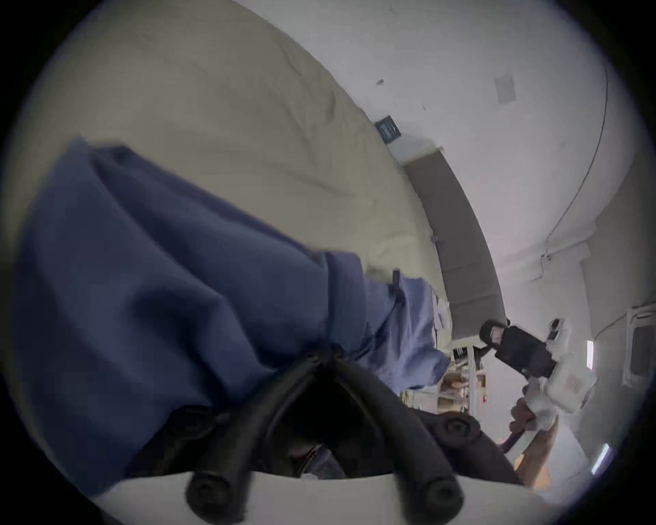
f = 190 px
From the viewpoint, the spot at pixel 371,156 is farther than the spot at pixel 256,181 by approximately 30.7cm.
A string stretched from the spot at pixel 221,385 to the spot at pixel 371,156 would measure 50.1cm.
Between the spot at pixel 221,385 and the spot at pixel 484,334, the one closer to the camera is the spot at pixel 221,385.
